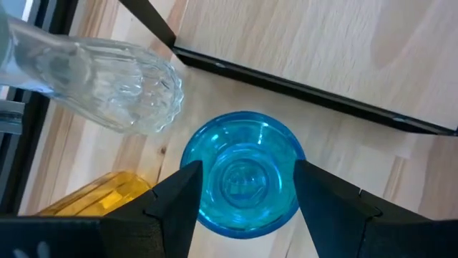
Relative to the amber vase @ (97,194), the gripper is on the right.
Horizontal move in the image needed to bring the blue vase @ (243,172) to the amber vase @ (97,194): left.
